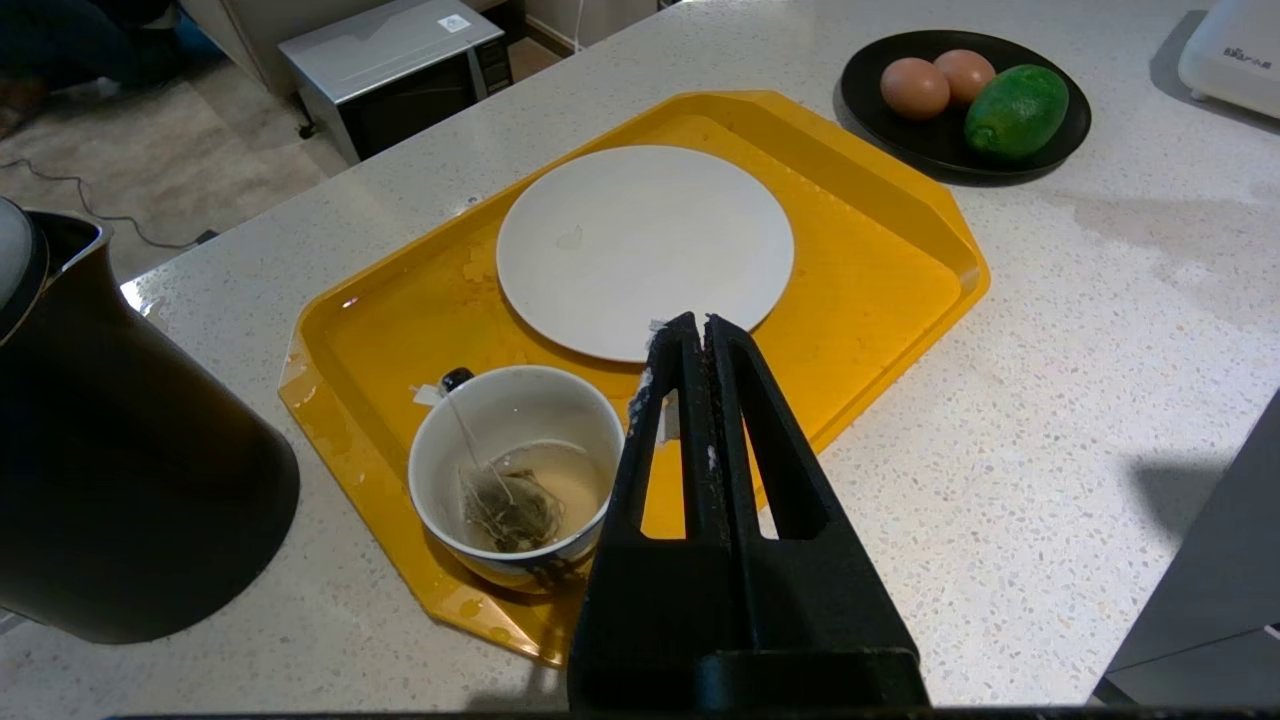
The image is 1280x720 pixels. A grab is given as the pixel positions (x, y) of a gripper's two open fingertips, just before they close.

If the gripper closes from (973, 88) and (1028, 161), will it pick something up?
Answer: Yes

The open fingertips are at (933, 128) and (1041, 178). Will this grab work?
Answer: No

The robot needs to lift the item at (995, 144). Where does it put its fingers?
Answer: [[959, 118], [1069, 121]]

